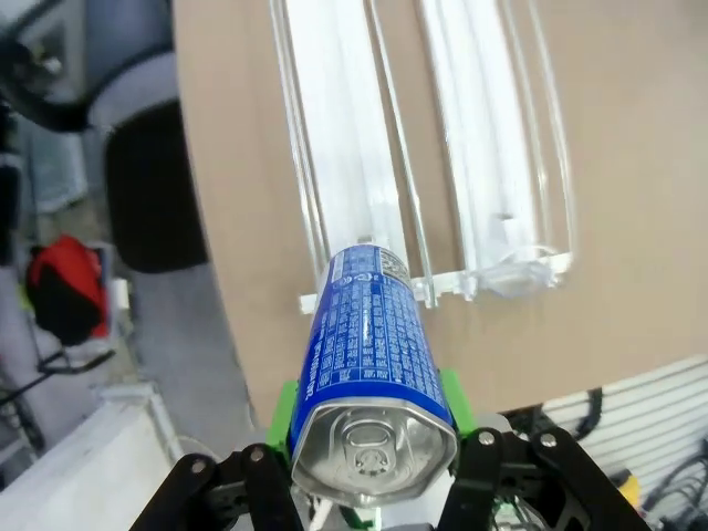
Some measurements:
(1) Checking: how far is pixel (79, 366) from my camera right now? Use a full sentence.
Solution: The range from the camera to pixel (79, 366) is 1304 millimetres.
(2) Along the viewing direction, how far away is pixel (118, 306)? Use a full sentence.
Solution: Seen from the camera, pixel (118, 306) lies at a depth of 1267 millimetres.
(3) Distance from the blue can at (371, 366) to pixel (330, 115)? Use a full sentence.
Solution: A string stretched from pixel (330, 115) to the blue can at (371, 366) would measure 257 millimetres.
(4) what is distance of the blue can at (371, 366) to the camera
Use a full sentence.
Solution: Along the camera's viewing axis, the blue can at (371, 366) is 122 millimetres out.
